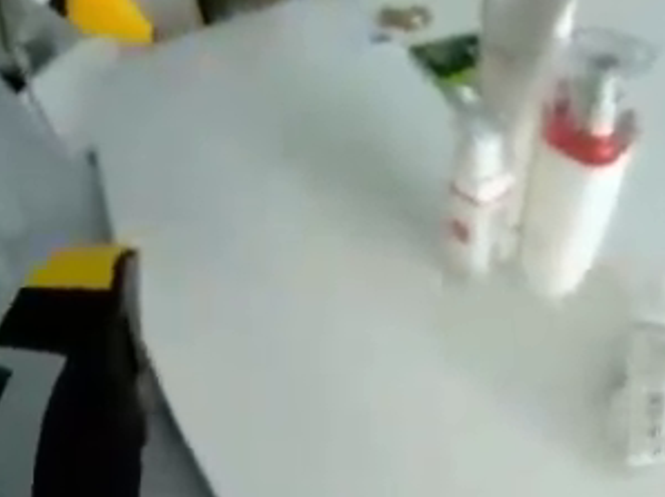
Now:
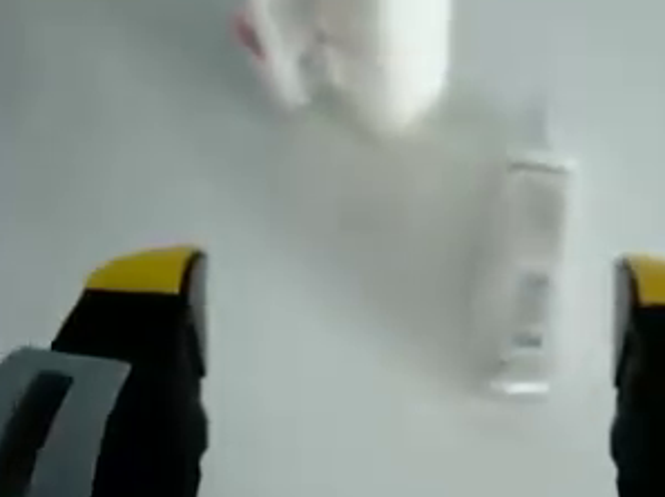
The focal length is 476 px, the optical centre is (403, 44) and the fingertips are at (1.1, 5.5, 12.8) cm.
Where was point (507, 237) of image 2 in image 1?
[634, 372]
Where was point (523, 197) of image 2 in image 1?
[646, 347]
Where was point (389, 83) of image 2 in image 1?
[562, 268]
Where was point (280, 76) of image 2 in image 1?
[475, 256]
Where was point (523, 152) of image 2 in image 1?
[645, 315]
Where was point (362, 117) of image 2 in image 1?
[530, 284]
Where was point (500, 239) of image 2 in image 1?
[629, 373]
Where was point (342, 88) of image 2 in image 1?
[516, 262]
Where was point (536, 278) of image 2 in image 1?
[654, 396]
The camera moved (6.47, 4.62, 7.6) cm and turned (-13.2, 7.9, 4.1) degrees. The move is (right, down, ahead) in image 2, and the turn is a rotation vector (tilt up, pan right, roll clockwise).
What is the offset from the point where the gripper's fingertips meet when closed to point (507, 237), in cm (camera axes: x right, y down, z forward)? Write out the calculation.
Same point in image 1: (634, 372)
Lens distortion: too large to triangulate
Estimated depth ≈ 14.7 cm
Right of the camera ≈ 3.5 cm
Down from the camera ≈ 6.5 cm
Offset = (right, down, depth) − fingertips = (3.5, 6.5, 14.7) − (1.1, 5.5, 12.8) = (2.4, 1.0, 1.9) cm
Between the fingers? no
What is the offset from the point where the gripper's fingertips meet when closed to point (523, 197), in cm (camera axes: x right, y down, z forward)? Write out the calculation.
Same point in image 1: (646, 347)
Lens distortion: too large to triangulate
Estimated depth ≈ 15.7 cm
Right of the camera ≈ 4.2 cm
Down from the camera ≈ 5.4 cm
Offset = (right, down, depth) − fingertips = (4.2, 5.4, 15.7) − (1.1, 5.5, 12.8) = (3.1, -0.1, 2.9) cm
Between the fingers? no
